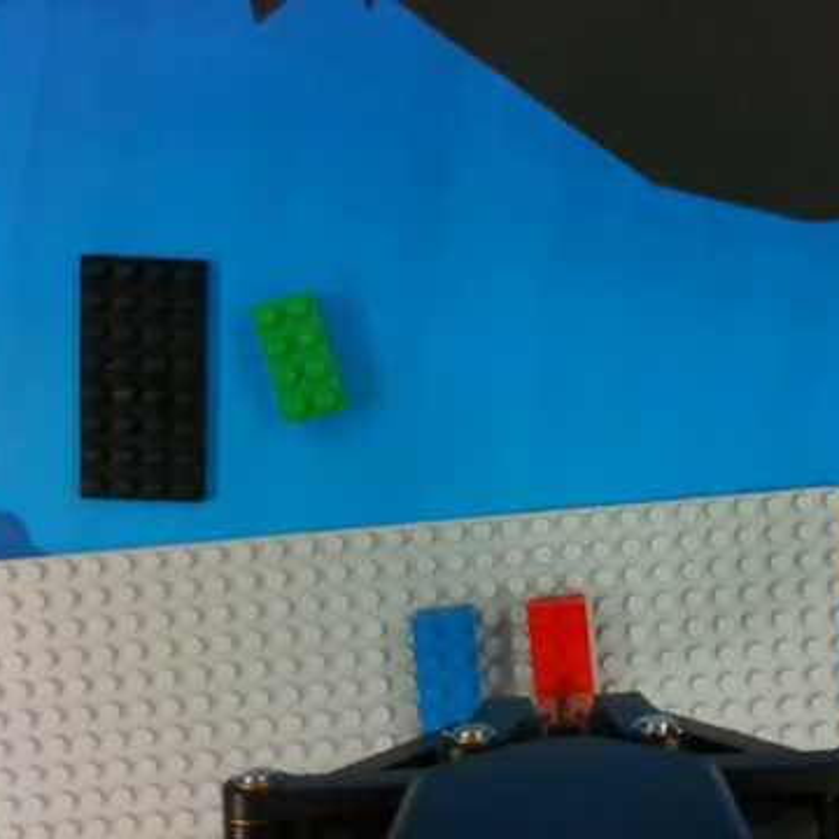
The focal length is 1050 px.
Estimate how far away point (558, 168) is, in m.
0.28
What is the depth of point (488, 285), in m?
0.28
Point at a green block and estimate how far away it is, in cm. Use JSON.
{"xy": [290, 318], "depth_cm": 27.4}
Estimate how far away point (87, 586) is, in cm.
28.6
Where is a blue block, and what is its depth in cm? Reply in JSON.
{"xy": [450, 688], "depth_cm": 28.0}
